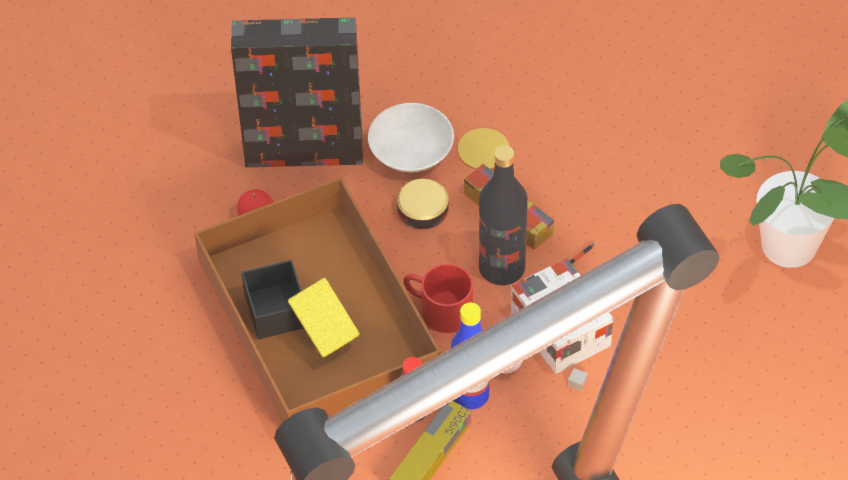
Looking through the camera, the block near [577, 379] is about 3.80 meters away.
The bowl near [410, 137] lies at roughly 4.11 meters from the camera.
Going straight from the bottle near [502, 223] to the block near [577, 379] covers 0.27 meters.
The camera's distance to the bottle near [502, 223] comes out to 3.80 meters.
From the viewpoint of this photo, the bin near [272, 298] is 3.92 meters away.
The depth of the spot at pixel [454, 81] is 4.19 meters.
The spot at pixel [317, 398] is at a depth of 3.81 meters.
